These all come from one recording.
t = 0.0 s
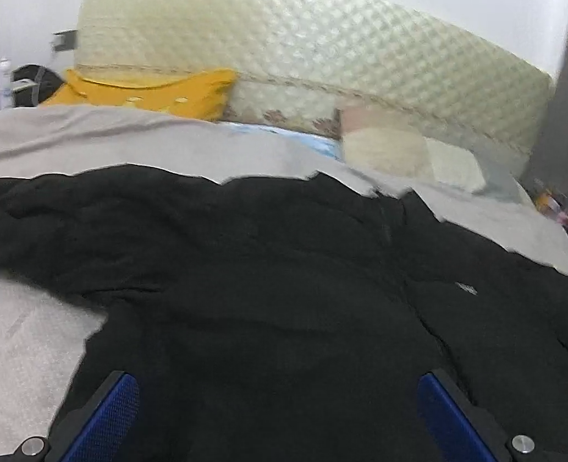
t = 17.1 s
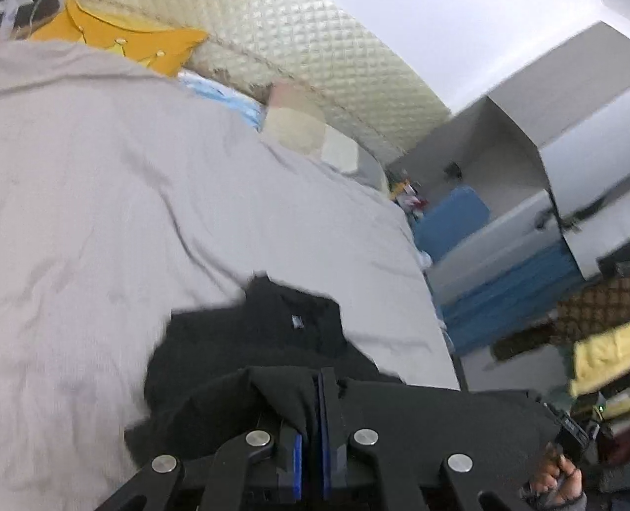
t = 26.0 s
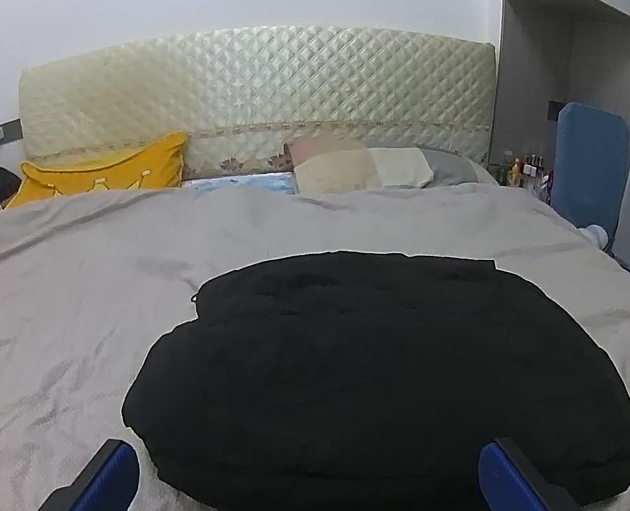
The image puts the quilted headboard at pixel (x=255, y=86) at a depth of 1.332 metres.
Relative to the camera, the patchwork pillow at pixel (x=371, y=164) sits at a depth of 1.226 metres.
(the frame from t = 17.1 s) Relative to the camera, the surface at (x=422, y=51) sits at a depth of 1.111 metres.
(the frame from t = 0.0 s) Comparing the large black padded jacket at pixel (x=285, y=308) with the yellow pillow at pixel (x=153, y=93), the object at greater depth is the yellow pillow.
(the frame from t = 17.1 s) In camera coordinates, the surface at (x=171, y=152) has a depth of 0.648 metres.
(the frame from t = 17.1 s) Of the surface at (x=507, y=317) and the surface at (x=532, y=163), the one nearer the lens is the surface at (x=532, y=163).
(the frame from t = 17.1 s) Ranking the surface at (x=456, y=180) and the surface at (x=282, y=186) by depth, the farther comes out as the surface at (x=456, y=180).
